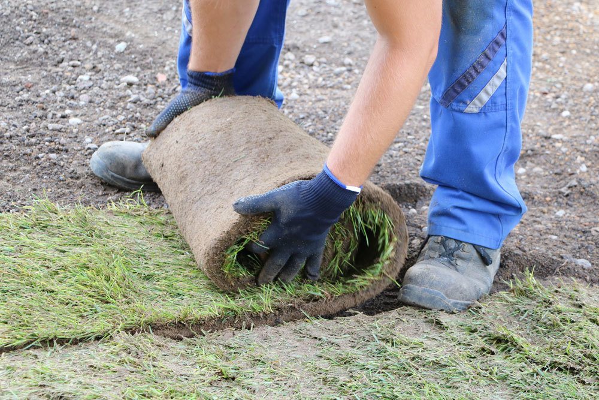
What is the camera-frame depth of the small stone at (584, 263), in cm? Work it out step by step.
Opposite edges: (575, 259), (591, 267)
Physical span across the line of sight: about 7.5 cm
Span in the image = sqrt((591 - 575)^2 + (267 - 259)^2) = 18 px
Focal length: about 1180 px
Distance from the camera = focal length * physical span / span in the image = 1180 * 7.5 / 18 = 491.7 cm
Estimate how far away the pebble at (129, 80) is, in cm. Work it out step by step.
Opposite edges: (120, 78), (139, 81)
Physical span across the line of sight: about 11.8 cm
Span in the image = sqrt((139 - 120)^2 + (81 - 78)^2) = 19 px
Distance from the camera = focal length * physical span / span in the image = 1180 * 11.8 / 19 = 732.8 cm
